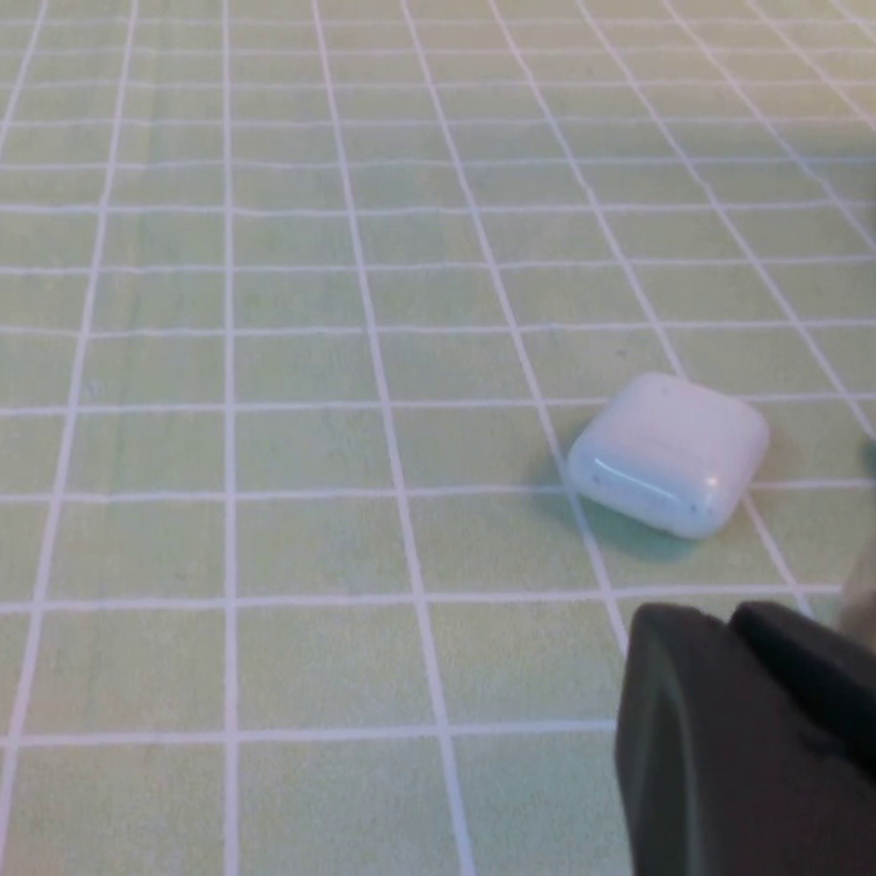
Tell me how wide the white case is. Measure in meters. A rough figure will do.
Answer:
0.04 m
